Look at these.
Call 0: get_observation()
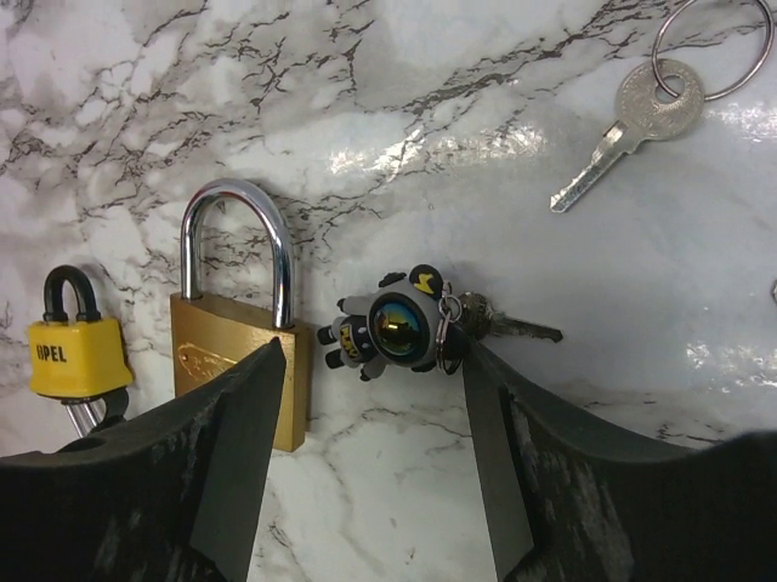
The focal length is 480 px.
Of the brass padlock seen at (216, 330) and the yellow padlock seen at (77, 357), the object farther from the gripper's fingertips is the yellow padlock.
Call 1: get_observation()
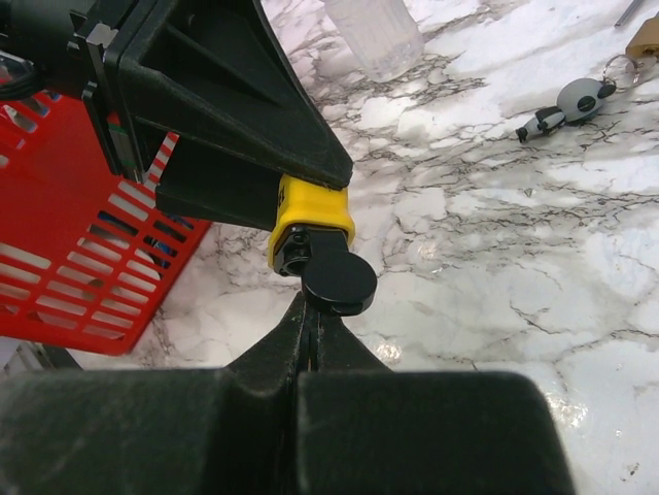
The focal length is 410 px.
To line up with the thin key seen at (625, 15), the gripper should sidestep right.
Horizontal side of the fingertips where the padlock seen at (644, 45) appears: right
